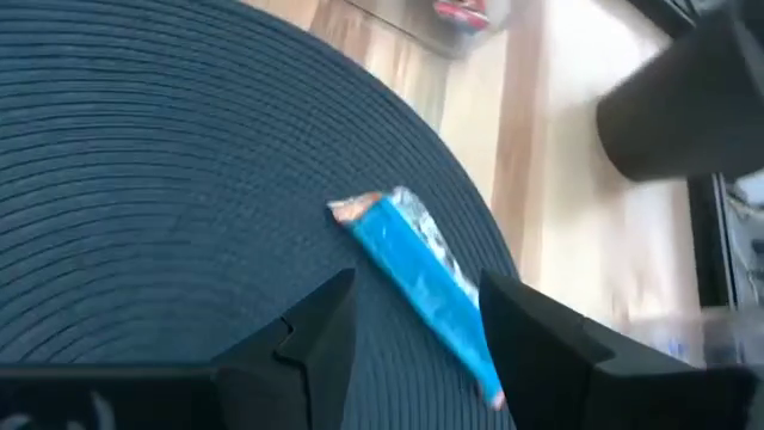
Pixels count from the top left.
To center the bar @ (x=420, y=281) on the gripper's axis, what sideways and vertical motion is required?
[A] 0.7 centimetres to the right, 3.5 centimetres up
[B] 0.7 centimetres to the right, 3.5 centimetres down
[B] 0.7 centimetres to the right, 3.5 centimetres down
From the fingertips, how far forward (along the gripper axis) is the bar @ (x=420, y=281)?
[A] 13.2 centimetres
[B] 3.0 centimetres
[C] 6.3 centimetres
[C] 6.3 centimetres
